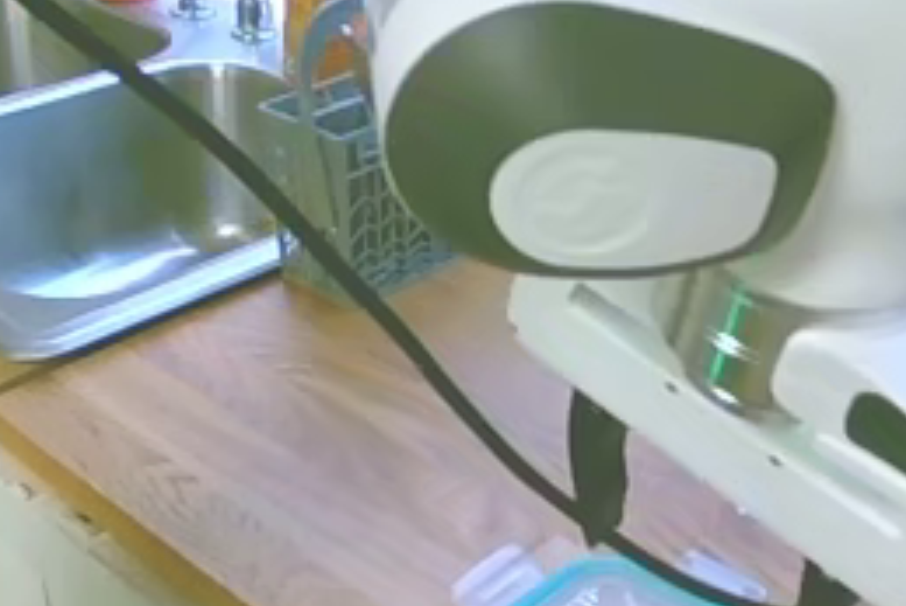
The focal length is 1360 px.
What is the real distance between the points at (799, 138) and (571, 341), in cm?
19.5
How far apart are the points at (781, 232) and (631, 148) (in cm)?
5.3
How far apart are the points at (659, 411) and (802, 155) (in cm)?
17.9
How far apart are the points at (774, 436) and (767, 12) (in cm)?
18.1
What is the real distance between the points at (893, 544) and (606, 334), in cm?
12.3
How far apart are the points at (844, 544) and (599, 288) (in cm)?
12.1
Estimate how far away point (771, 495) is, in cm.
47.2
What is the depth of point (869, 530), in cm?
44.8
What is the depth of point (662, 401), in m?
0.488
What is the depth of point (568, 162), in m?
0.322
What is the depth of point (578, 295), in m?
0.494
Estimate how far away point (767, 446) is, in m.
0.462
